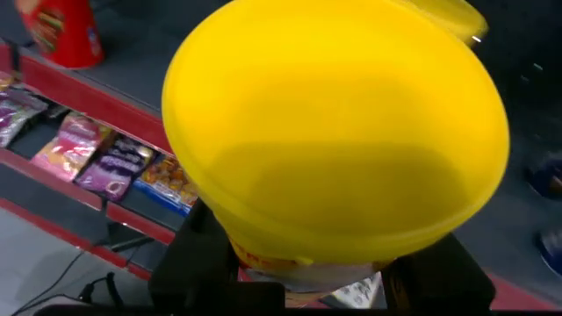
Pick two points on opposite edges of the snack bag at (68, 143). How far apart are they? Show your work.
Physical size ≈ 10.1 cm
Opposite edges: (57, 134), (88, 159)
Apparent size = √((88 − 57)² + (159 − 134)²) = 40 px
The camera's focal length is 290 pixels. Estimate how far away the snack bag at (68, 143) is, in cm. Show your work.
Distance = focal length × physical size ÷ apparent size = 290 × 10.1 ÷ 40 = 73.2 cm
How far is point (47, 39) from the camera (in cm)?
32.6
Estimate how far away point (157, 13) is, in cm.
45.0
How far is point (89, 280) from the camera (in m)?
0.959
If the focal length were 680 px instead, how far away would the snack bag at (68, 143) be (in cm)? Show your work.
Distance = focal length × physical size ÷ apparent size = 680 × 10.1 ÷ 40 = 171.7 cm
